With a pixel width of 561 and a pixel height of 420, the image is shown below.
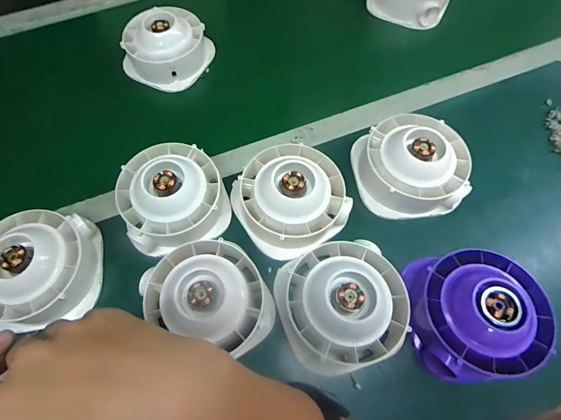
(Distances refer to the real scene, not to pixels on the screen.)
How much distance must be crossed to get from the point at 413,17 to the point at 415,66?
59.2cm

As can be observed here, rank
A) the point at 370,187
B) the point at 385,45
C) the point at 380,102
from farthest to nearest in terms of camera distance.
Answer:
the point at 385,45 > the point at 380,102 > the point at 370,187

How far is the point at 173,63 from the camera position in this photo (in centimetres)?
50.4

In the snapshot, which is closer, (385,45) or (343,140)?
(343,140)

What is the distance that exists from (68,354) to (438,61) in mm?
1318

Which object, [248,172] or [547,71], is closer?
[248,172]

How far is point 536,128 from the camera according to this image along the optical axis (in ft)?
1.756

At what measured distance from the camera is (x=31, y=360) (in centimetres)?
15.2

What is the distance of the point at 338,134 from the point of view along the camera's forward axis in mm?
513

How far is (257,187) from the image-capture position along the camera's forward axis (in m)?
0.410

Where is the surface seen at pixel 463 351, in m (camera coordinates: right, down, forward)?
(0.181, 0.142, 0.352)

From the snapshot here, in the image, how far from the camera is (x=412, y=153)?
43.1 centimetres

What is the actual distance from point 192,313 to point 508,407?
35.3cm

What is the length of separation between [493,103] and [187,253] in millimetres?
514

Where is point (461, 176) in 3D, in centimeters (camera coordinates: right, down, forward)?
(22.3, -4.2, 44.1)

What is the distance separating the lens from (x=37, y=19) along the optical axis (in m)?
0.582

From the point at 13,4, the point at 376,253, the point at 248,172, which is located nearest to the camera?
the point at 376,253

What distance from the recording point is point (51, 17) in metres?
0.588

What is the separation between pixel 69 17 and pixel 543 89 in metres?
0.823

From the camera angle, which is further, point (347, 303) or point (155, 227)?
point (155, 227)

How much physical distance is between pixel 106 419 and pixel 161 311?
210mm

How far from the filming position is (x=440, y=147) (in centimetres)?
43.6

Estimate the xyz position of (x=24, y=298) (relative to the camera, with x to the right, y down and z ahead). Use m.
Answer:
(-0.280, 0.097, 0.339)
